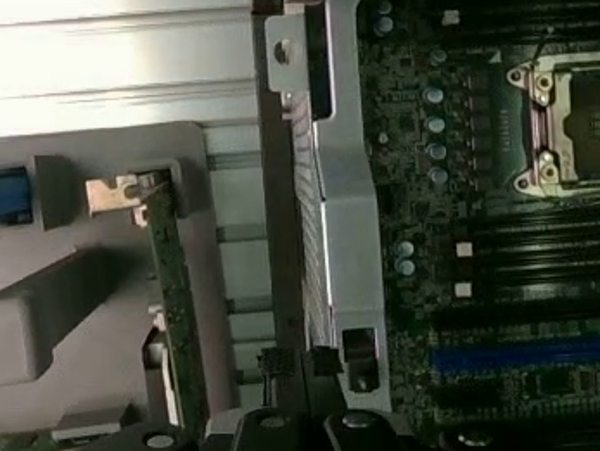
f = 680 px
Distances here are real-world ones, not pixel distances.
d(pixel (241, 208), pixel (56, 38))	13.6 cm
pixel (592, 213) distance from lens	36.1 cm
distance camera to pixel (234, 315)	37.8 cm
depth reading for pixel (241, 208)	37.2 cm
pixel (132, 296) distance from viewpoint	36.6 cm
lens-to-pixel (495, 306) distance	36.4 cm
